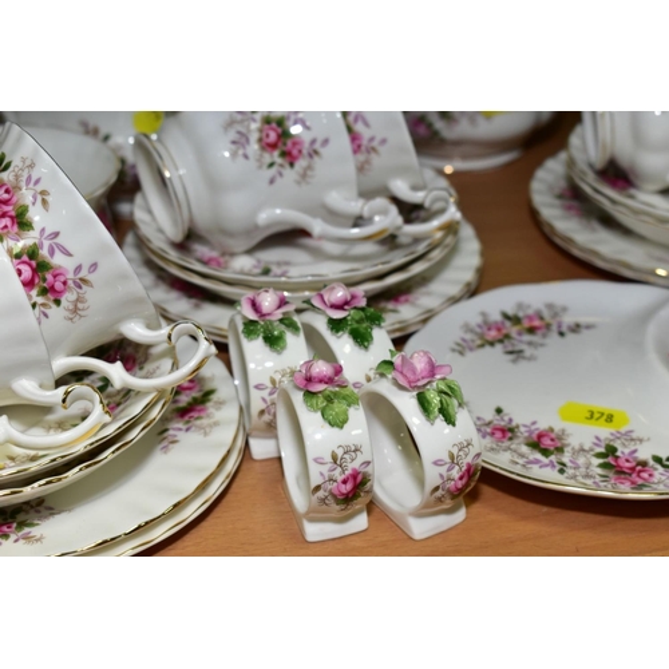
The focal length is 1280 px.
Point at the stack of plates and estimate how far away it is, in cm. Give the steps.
Pixel: (305, 272)
Edge pixels: (134, 269), (479, 272)
Size in pixels = √((479 − 134)² + (272 − 269)²) = 345 px
Real size ≈ 14.2 cm
Distance = focal length × real size / size in pixels = 1280 × 14.2 / 345 = 52.7 cm
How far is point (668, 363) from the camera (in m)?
0.47
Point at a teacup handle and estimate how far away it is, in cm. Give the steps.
Pixel: (146, 339)
Edge pixels: (54, 373), (213, 345)
Size in pixels = √((213 − 54)² + (373 − 345)²) = 161 px
Real size ≈ 5.4 cm
Distance = focal length × real size / size in pixels = 1280 × 5.4 / 161 = 42.9 cm
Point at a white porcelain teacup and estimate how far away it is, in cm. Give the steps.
Pixel: (256, 178)
Edge pixels: (135, 159), (395, 208)
Size in pixels = √((395 − 135)² + (208 − 159)²) = 265 px
Real size ≈ 10.5 cm
Distance = focal length × real size / size in pixels = 1280 × 10.5 / 265 = 50.7 cm
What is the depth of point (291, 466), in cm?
44.8
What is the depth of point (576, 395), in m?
0.48
